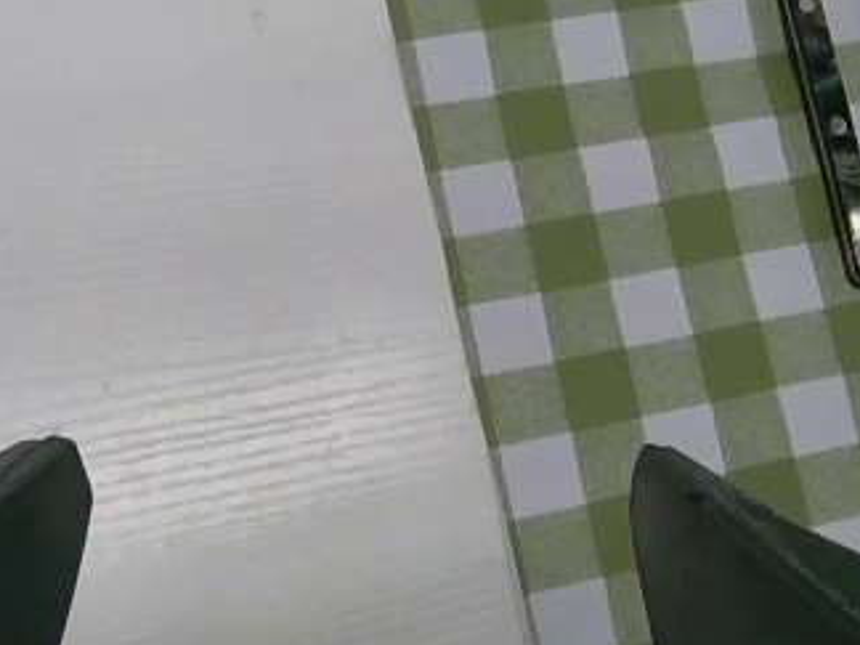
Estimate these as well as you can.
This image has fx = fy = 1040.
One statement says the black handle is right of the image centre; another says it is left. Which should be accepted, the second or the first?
The first.
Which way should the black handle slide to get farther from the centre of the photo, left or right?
Right.
